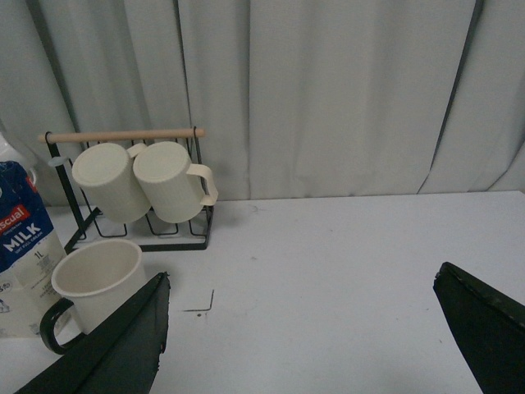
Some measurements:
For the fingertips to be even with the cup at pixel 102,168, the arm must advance 12.4 in.
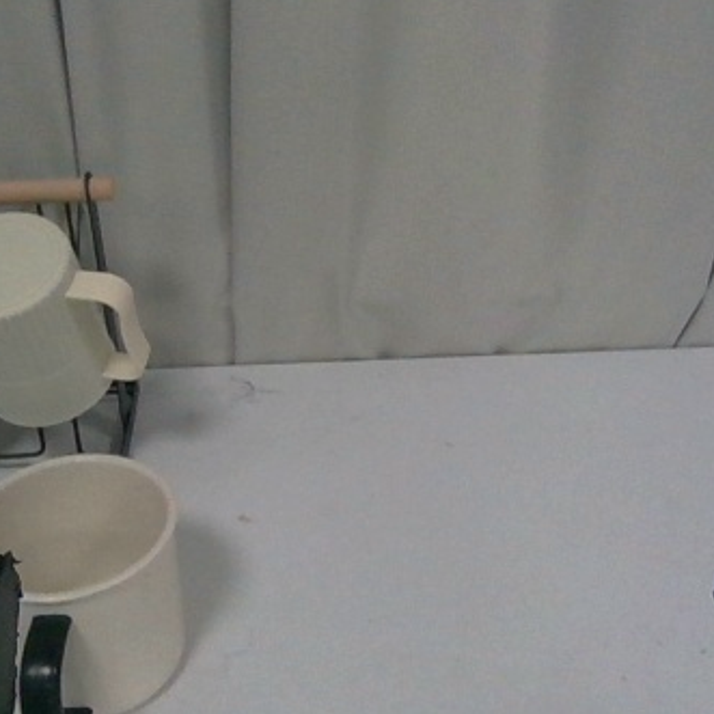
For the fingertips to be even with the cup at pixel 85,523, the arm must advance 10.3 in.
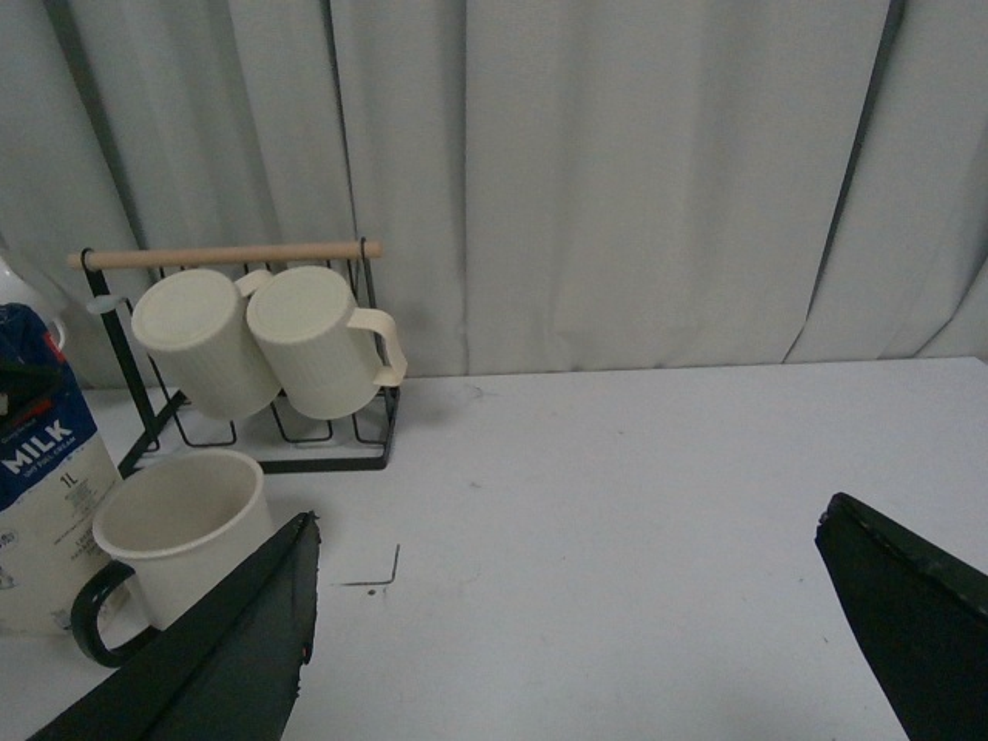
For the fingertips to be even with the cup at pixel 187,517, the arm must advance 9.4 in.
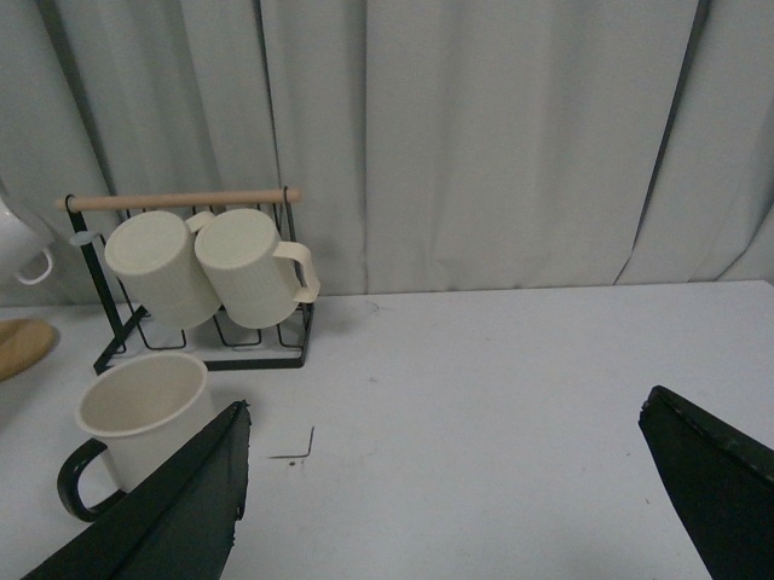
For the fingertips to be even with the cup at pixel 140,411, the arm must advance 9.1 in.
